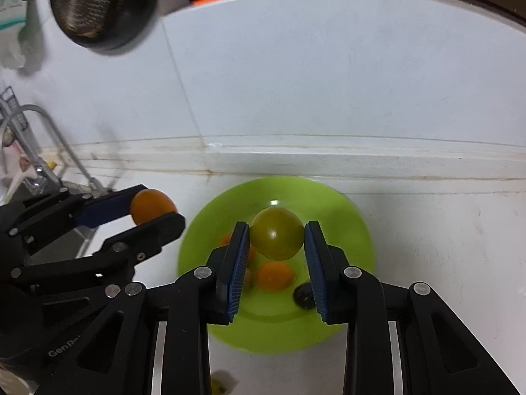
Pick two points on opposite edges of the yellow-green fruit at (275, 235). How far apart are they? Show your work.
Real size ≈ 2.7 cm
Opposite edges: (265, 256), (288, 210)
Size in the image = √((288 - 265)² + (256 - 210)²) = 51 px
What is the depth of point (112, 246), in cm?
8.9
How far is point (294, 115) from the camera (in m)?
0.293
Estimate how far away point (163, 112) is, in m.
0.322
